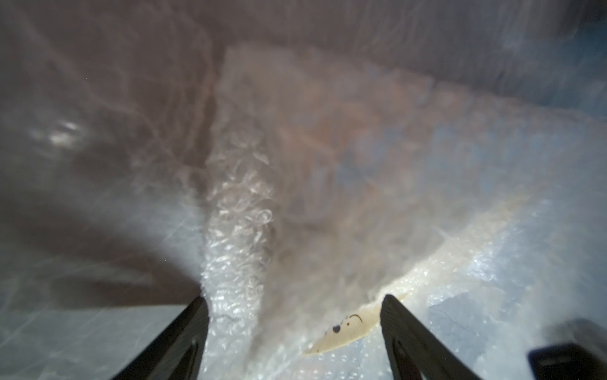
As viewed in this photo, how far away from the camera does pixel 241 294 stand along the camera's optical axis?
0.096 meters

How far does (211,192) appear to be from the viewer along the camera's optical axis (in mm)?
66

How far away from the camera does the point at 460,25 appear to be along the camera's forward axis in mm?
68

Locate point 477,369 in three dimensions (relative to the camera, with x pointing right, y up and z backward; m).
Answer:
(0.262, -0.247, -0.308)

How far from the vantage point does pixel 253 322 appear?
4.33 inches

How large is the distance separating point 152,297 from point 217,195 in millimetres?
50

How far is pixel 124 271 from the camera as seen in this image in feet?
0.230

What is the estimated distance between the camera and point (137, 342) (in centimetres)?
9.4

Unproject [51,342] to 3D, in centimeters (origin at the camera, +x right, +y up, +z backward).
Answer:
(-8.7, -5.2, -7.5)

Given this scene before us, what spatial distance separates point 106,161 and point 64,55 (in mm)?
21

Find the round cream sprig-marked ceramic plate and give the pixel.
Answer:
(345, 329)

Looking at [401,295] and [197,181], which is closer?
[197,181]

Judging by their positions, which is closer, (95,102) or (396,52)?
(95,102)

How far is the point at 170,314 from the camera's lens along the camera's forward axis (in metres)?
0.092

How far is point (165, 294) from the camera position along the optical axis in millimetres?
84

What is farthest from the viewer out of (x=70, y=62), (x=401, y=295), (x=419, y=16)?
(x=401, y=295)

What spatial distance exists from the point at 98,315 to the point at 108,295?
0.037 feet
